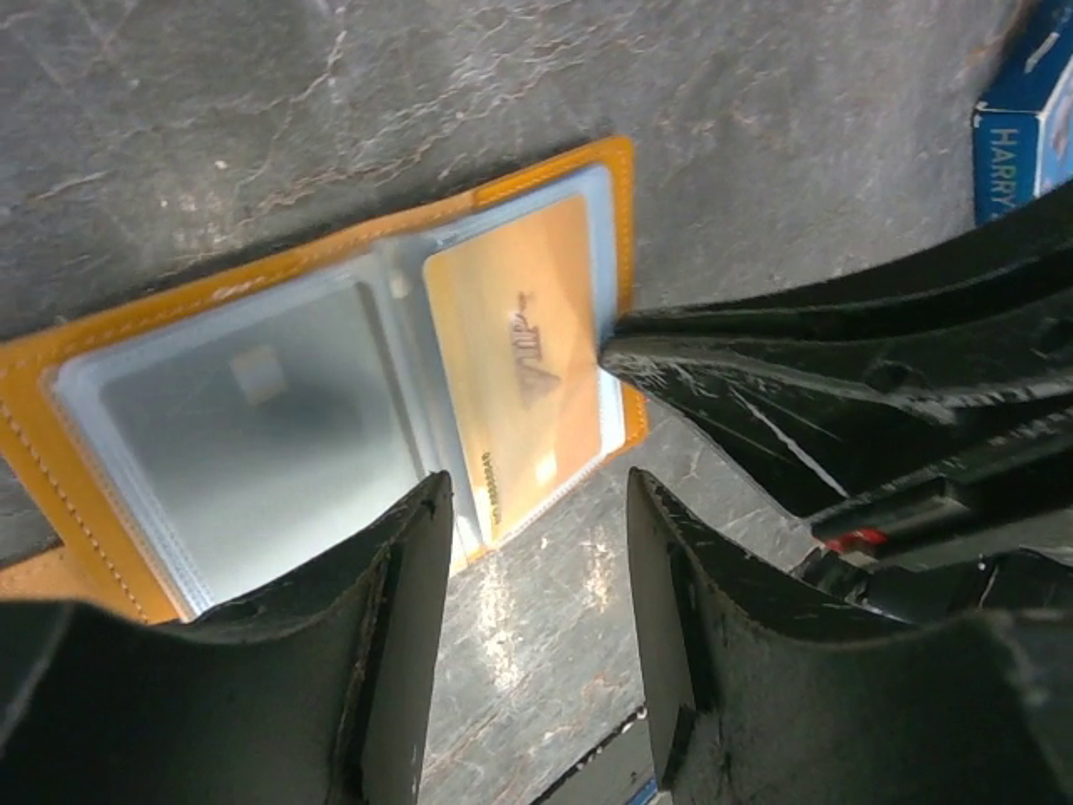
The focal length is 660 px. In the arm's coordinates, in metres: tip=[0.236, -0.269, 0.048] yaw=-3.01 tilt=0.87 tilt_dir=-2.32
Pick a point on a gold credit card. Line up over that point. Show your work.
Gold credit card: at (508, 289)
Where the gripper would land: (448, 445)
Gap right in the image ≈ 0.020 m
Gap up in the image ≈ 0.039 m
Image right, in the arm's axes = (cos(yaw), sin(yaw)) = (cos(-3.01), sin(-3.01)) = (-0.991, -0.131)
Image up, in the arm's axes = (-sin(yaw), cos(yaw)) = (0.131, -0.991)
Move = gap right × image right + gap up × image up = 0.020 × (-0.991, -0.131) + 0.039 × (0.131, -0.991) = (-0.015, -0.041) m
Target = tip + move = (0.236, -0.269) + (-0.015, -0.041) = (0.221, -0.310) m
Distance to move = √((-0.015)² + (-0.041)²) = 0.044 m
Lined up to begin with (within 0.02 m)? 0.044 ≥ 0.02, so no
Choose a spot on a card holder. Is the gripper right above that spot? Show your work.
Card holder: at (207, 431)
Where the gripper would land: (448, 445)
Gap right in the image ≈ -0.057 m
Gap up in the image ≈ 0.020 m
Image right, in the arm's axes = (cos(yaw), sin(yaw)) = (cos(-3.01), sin(-3.01)) = (-0.991, -0.131)
Image up, in the arm's axes = (-sin(yaw), cos(yaw)) = (0.131, -0.991)
Move = gap right × image right + gap up × image up = -0.057 × (-0.991, -0.131) + 0.020 × (0.131, -0.991) = (0.059, -0.012) m
Target = tip + move = (0.236, -0.269) + (0.059, -0.012) = (0.295, -0.281) m
Distance to move = √(0.059² + (-0.012)²) = 0.060 m
Lined up (within 0.02 m)? 0.060 ≥ 0.02, so no
